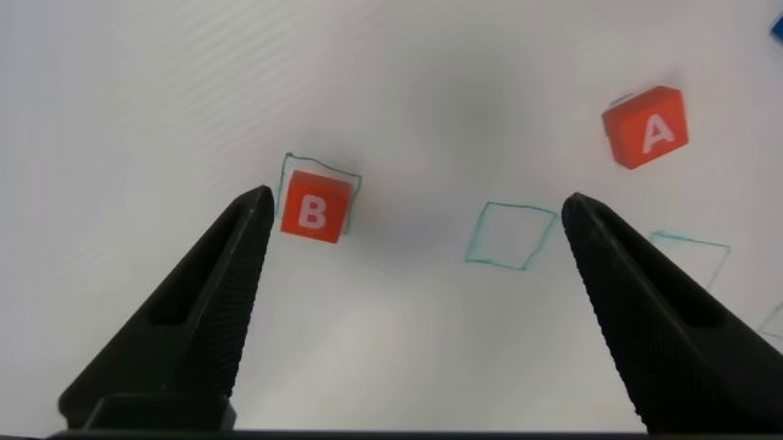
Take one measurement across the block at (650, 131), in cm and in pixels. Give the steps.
True size ≈ 3.1 cm
Opposite edges: (635, 98), (661, 155)
Size in the image = √((661 − 635)² + (155 − 98)²) = 63 px
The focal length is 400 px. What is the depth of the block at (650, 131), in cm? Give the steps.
Depth = focal length × true size / size in the image = 400 × 3.1 / 63 = 19.7 cm
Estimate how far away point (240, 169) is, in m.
0.199
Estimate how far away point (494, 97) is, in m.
0.192
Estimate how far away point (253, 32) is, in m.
0.172
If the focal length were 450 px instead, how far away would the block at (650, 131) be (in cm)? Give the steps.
Depth = focal length × true size / size in the image = 450 × 3.1 / 63 = 22.1 cm
